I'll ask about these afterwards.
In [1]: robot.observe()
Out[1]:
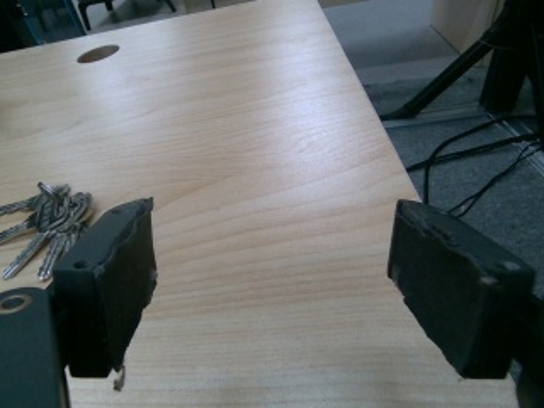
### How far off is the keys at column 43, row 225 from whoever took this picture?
19 centimetres.

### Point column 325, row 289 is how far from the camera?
14 centimetres.

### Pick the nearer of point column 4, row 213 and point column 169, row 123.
Point column 4, row 213.

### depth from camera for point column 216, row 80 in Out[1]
30 centimetres.

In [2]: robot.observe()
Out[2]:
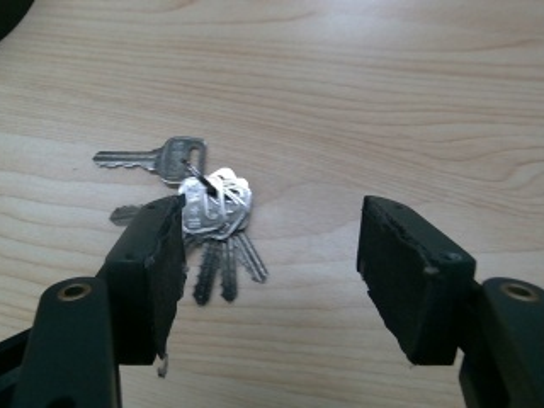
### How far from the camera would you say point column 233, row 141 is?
17 centimetres.

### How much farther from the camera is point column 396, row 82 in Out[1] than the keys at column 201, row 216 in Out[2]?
121 centimetres.

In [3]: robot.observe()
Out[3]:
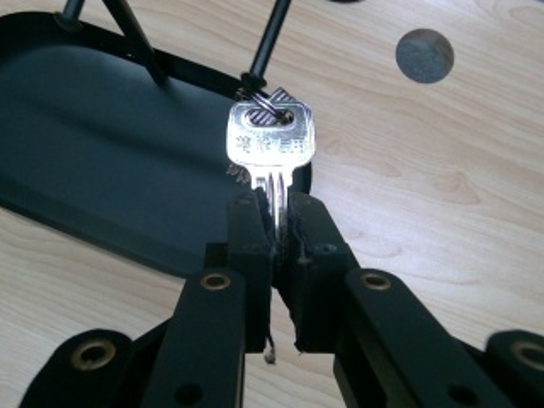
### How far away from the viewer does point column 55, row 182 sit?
28 centimetres.

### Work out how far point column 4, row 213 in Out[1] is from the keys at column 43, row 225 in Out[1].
4 centimetres.

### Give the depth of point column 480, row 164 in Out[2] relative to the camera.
17 centimetres.

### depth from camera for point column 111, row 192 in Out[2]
16 centimetres.

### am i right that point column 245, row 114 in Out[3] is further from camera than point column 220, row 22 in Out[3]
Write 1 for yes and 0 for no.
0

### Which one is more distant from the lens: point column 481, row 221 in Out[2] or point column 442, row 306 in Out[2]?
Point column 481, row 221 in Out[2].

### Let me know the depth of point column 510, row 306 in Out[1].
7 centimetres.

